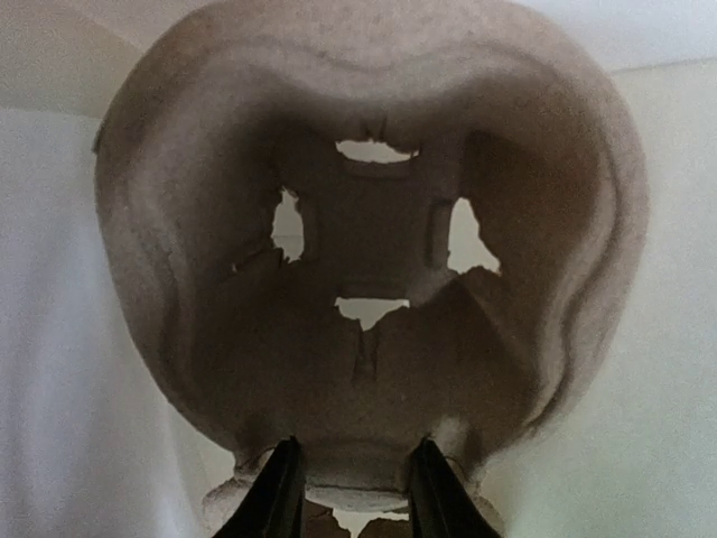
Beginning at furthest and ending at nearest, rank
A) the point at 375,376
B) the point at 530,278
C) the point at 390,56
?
the point at 375,376 → the point at 530,278 → the point at 390,56

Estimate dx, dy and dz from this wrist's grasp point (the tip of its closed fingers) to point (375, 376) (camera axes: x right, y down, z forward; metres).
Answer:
(0.005, -0.023, 0.002)

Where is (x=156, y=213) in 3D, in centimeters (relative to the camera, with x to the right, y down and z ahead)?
(-3.9, -1.0, 6.7)

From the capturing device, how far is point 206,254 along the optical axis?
0.08 m

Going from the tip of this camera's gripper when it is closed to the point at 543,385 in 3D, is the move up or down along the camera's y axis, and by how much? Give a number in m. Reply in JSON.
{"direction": "up", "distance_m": 0.025}

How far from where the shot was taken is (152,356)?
0.07 m

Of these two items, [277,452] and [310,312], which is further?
[310,312]

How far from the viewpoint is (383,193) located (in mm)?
97

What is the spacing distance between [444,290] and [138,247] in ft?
0.26

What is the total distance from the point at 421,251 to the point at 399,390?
0.04m

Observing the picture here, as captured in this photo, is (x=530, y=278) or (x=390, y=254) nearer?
(x=530, y=278)

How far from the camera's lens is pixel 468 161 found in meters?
0.08

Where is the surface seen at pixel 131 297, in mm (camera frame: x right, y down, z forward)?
(-47, 7, 71)

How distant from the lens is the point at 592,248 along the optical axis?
0.203ft

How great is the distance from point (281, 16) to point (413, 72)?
0.88 inches

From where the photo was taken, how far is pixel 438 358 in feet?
0.32

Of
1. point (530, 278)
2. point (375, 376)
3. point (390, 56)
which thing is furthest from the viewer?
point (375, 376)

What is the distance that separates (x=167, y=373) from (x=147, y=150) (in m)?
0.05

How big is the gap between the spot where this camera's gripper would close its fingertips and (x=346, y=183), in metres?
0.07

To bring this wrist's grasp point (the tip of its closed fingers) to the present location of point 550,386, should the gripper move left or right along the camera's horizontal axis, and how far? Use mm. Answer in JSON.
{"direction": "right", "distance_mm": 43}

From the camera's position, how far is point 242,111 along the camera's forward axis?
6.7 centimetres

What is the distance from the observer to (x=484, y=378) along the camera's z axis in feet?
0.29

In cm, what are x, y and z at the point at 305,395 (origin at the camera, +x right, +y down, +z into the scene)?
(-1.3, 3.4, 9.4)

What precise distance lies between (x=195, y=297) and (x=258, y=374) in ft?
0.09

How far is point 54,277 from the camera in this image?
0.577 ft

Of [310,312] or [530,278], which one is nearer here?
[530,278]

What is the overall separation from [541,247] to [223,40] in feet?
0.23
